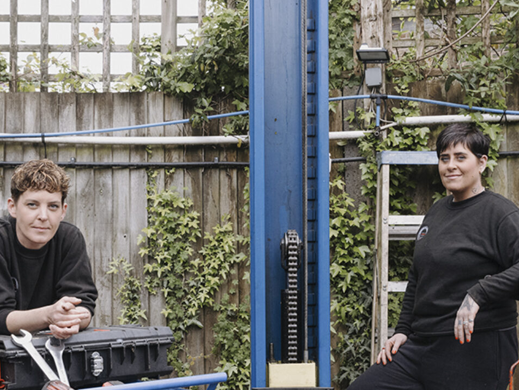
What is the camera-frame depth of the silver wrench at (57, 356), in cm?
244.9
